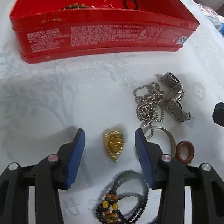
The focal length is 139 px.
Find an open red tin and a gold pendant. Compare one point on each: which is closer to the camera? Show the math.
Open red tin: pixel (100, 40), depth ≈ 14.8 cm
Gold pendant: pixel (113, 144), depth ≈ 12.8 cm
Comparison: 12.8 < 14.8
Closer: gold pendant
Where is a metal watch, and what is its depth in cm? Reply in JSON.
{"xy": [173, 95], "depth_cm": 15.4}
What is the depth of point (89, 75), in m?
0.16
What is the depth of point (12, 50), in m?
0.14
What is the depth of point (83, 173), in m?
0.12
